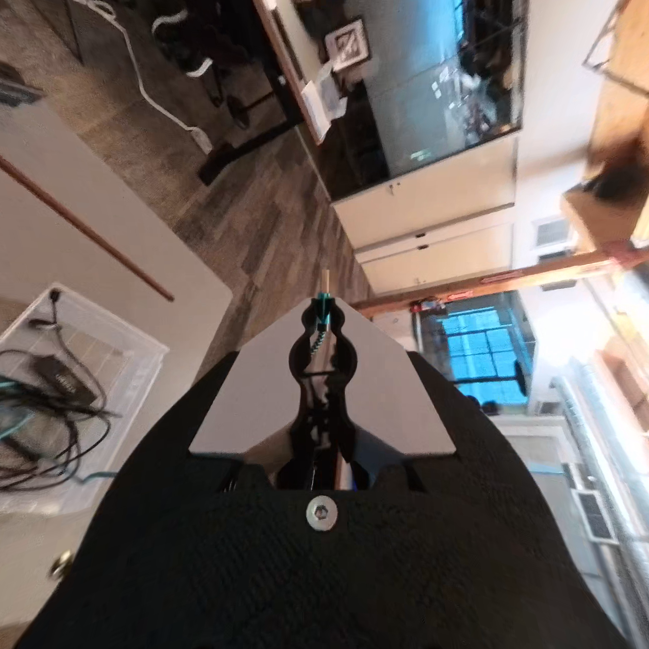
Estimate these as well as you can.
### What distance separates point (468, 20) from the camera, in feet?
8.4 ft

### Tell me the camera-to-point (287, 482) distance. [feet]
5.6 ft

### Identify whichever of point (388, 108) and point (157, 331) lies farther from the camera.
Point (388, 108)

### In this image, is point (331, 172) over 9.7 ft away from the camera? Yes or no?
Yes

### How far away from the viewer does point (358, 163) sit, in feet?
12.1 ft

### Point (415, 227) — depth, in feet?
14.1 ft

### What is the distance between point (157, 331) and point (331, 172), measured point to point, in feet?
12.7 ft

